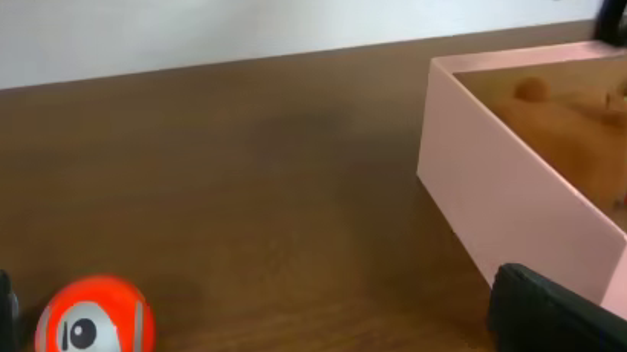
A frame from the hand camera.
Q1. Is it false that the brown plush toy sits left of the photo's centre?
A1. Yes

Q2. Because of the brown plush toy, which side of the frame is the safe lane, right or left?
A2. Left

